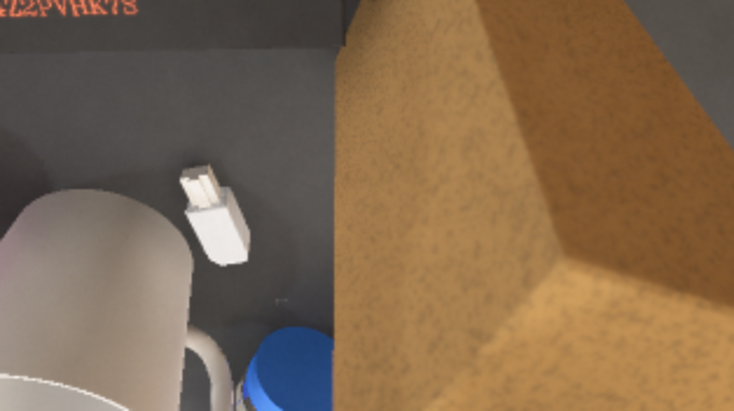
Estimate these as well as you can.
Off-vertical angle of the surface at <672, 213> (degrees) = 0
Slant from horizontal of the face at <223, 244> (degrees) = 0
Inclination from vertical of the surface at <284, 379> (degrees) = 0
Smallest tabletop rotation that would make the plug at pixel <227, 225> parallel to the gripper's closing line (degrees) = 78
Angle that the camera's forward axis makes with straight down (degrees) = 41
